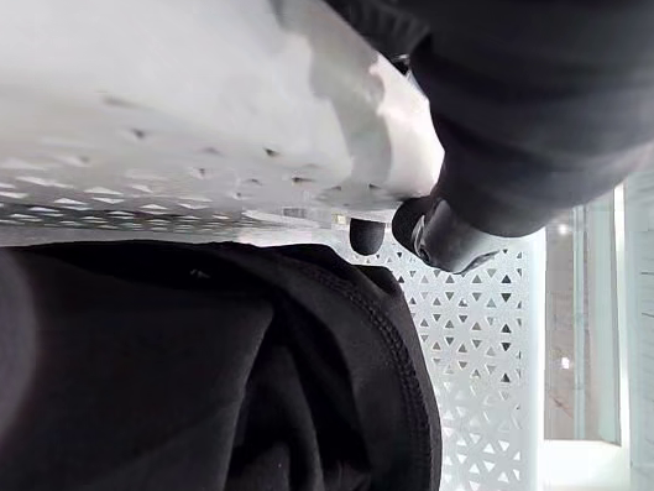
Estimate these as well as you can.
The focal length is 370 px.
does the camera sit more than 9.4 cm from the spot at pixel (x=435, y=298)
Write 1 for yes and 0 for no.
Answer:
1
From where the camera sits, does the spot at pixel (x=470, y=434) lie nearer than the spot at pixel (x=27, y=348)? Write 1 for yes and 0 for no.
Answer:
0
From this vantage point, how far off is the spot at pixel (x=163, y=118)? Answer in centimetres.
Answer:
5.8
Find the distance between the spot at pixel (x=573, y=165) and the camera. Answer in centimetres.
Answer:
5.3
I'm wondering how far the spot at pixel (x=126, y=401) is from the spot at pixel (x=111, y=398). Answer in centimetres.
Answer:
0.3
